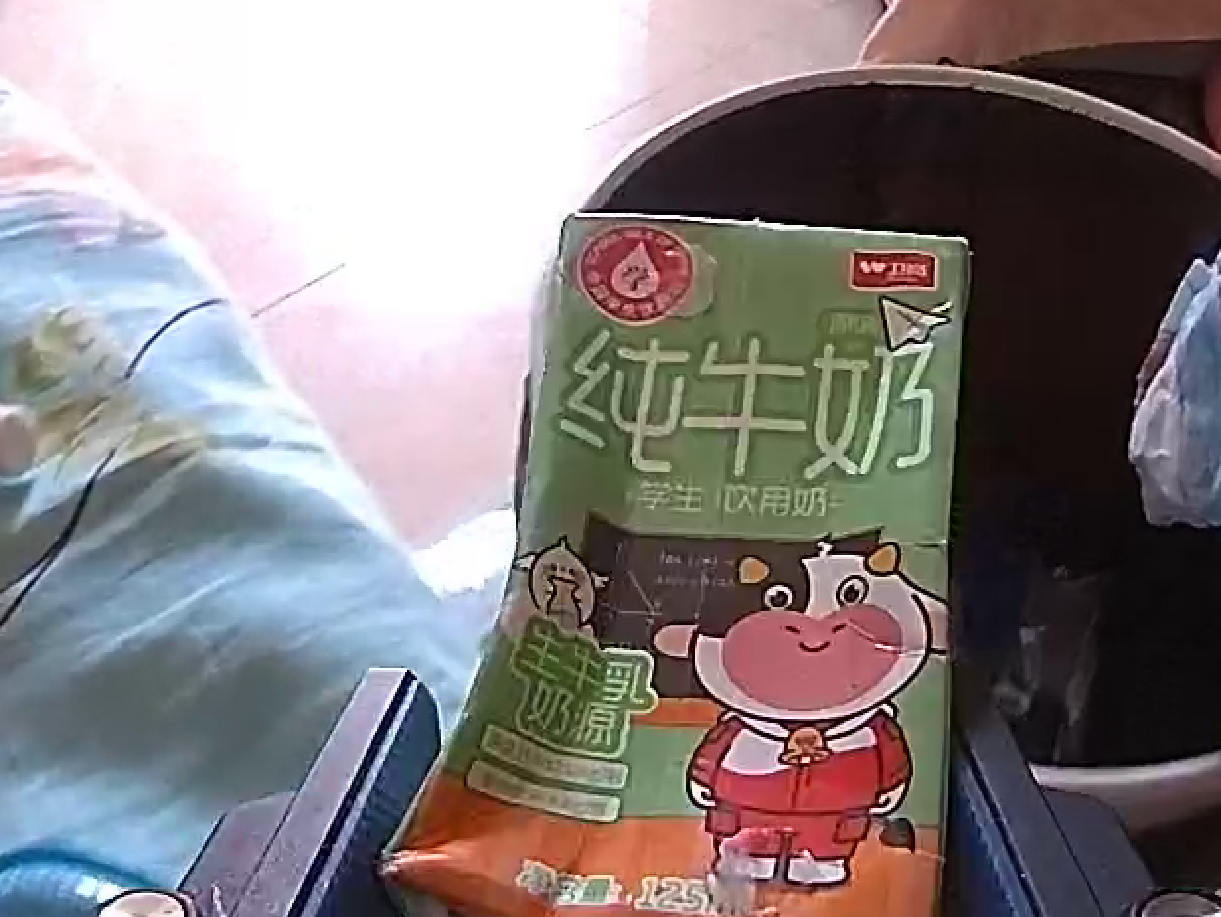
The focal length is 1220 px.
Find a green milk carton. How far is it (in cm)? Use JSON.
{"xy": [730, 609], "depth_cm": 10.9}
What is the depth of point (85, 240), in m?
0.286
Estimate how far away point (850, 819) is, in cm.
9.6
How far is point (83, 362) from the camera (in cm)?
25.0
